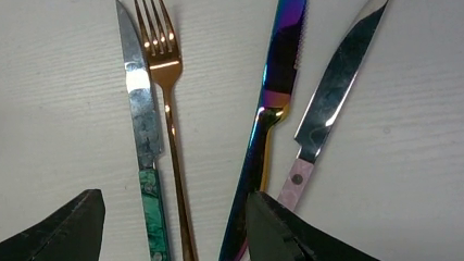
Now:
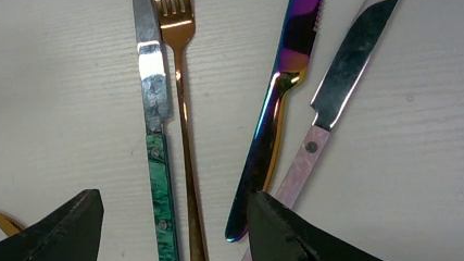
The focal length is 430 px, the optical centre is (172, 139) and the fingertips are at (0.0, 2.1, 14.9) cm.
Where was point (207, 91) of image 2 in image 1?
[195, 126]
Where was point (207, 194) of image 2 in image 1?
[199, 225]
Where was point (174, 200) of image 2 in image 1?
[168, 233]
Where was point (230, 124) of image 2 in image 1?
[219, 158]
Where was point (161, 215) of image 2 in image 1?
[156, 248]
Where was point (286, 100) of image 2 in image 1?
[271, 135]
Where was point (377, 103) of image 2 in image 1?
[357, 136]
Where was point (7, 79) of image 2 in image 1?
[1, 118]
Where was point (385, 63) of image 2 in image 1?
[362, 98]
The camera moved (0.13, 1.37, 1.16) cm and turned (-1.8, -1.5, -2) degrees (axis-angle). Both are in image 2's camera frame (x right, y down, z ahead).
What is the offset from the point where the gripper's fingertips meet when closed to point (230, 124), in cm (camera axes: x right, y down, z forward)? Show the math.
Same point in image 1: (219, 158)
Lens distortion: small
Without the rotation = (219, 158) rotated by (1.8, 1.5, 2) degrees = (230, 146)
Shift in y = 146 − 124 = 22 px
Pixels from centre = 146 − 139 = 7 px
Depth = (focal length × move down − pixels from centre × move ahead) / shift = (430 × 1.37 − 7 × 1.16) / 22 = (589.1 − 8.12) / 22 = 580.98 / 22 = 26.4 cm
Right of the camera = (x − centre x) × depth / focal length = (230 − 172) × 26.4 / 430 = 3.6 cm
Down from the camera = (y − centre y) × depth / focal length = (124 − 139) × 26.4 / 430 = -0.9 cm
Offset = (right, down, depth) − fingertips = (3.6, -0.9, 26.4) − (0.0, 2.1, 14.9) = (3.6, -3.0, 11.5) cm
Is that point where the fingertips would close? no
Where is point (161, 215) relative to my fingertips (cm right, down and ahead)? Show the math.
Same point in image 1: (156, 248)
Lens distortion: small
Without the rotation = (156, 248) rotated by (1.8, 1.5, 2) degrees = (164, 233)
Shift in y = 233 − 215 = 18 px
Pixels from centre = 233 − 139 = 94 px
Depth = (focal length × move down − pixels from centre × move ahead) / shift = (430 × 1.37 − 94 × 1.16) / 18 = (589.1 − 109.04) / 18 = 480.06 / 18 = 26.7 cm
Right of the camera = (x − centre x) × depth / focal length = (161 − 172) × 26.7 / 430 = -0.7 cm
Down from the camera = (y − centre y) × depth / focal length = (215 − 139) × 26.7 / 430 = 4.7 cm
Offset = (right, down, depth) − fingertips = (-0.7, 4.7, 26.7) − (0.0, 2.1, 14.9) = (-0.7, 2.6, 11.8) cm
Is that point where the fingertips would close? no
